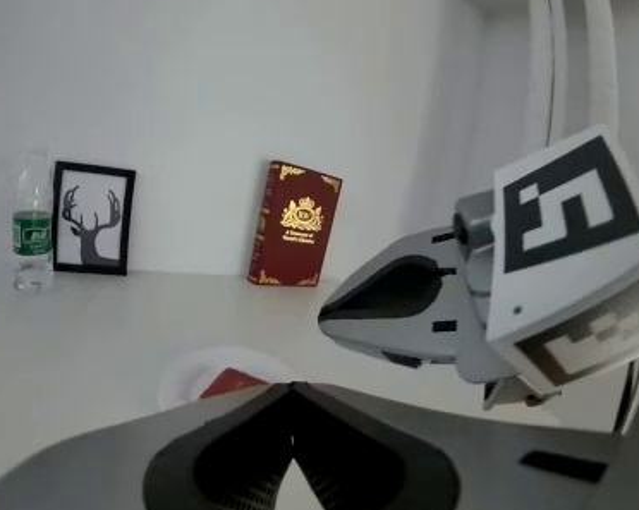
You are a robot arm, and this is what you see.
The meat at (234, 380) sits 23 centimeters from the camera.
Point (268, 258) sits 56 centimeters from the camera.
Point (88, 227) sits 37 centimeters from the camera.
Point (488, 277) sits 12 centimeters from the camera.
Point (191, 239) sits 50 centimeters from the camera.
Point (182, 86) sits 40 centimeters from the camera.
